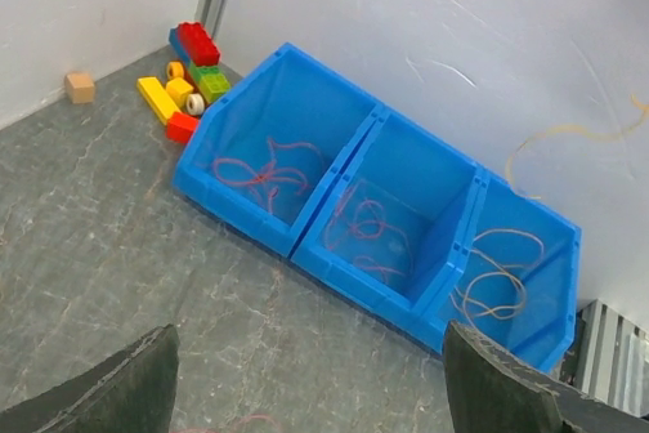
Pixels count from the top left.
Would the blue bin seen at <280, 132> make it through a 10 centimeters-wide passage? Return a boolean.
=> False
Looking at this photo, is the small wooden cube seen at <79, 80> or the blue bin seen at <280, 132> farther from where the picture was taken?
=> The blue bin.
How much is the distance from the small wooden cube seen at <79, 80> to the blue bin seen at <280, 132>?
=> 26.1 centimeters.
